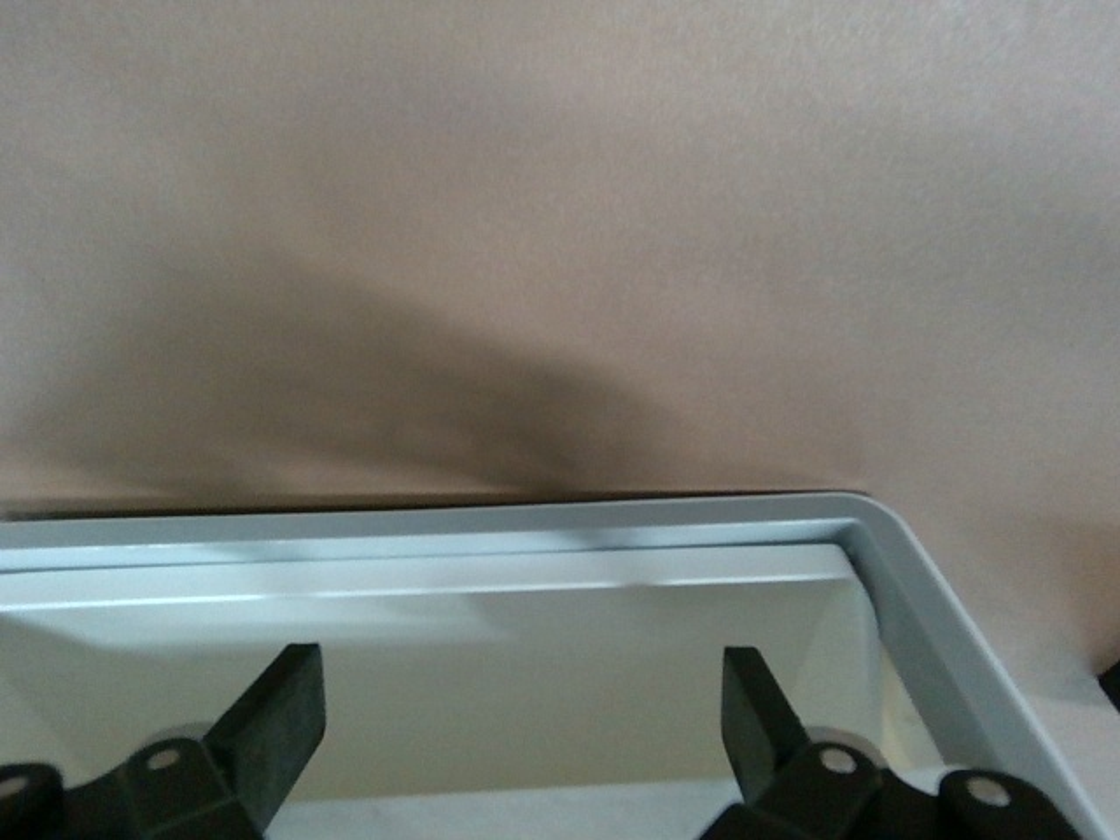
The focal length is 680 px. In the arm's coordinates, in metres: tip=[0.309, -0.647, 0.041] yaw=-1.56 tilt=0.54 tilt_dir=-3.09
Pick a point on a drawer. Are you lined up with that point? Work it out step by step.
Drawer: at (525, 578)
Going straight down, the gripper lands at: (524, 599)
Gap right in the image ~ 0.001 m
Gap up in the image ~ 0.006 m
Image right, in the arm's axes = (cos(yaw), sin(yaw)) = (cos(-1.56), sin(-1.56)) = (0.011, -1.000)
Image up, in the arm's axes = (-sin(yaw), cos(yaw)) = (1.000, 0.011)
Move = gap right * image right + gap up * image up = 0.001 * (0.011, -1.000) + 0.006 * (1.000, 0.011) = (0.006, -0.001) m
Goal = tip + move = (0.309, -0.647) + (0.006, -0.001) = (0.315, -0.648) m
Length of the move = sqrt(0.006**2 + (-0.001)**2) = 0.006 m
Lined up (within 0.02 m)? 0.006 < 0.02, so yes
